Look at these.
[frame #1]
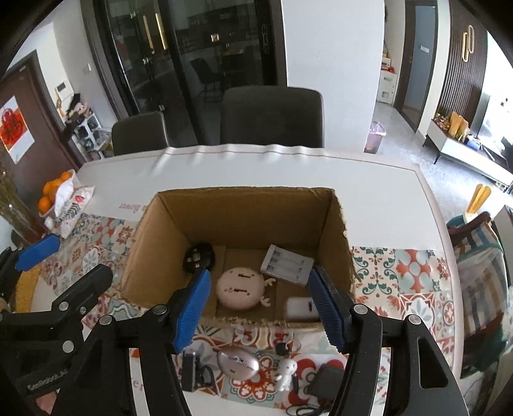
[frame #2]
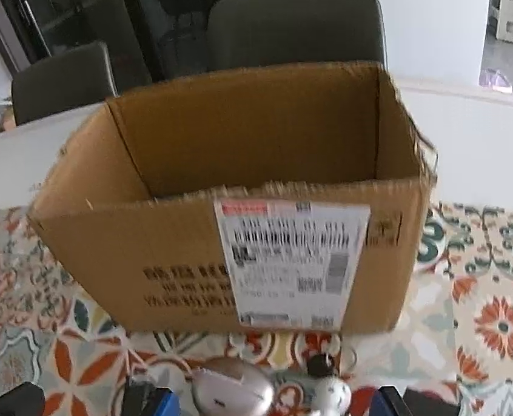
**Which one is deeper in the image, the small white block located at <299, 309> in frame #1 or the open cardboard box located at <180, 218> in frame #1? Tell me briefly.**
The open cardboard box is deeper.

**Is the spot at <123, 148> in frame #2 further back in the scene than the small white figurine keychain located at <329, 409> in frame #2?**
Yes.

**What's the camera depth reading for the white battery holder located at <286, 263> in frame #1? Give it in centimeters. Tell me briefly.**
Close to 30.2 cm.

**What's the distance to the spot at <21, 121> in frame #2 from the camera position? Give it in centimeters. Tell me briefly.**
Roughly 84.7 cm from the viewpoint.

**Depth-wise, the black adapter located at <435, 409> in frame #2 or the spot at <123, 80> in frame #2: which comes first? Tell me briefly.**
Pretty sure it's the black adapter located at <435, 409> in frame #2.

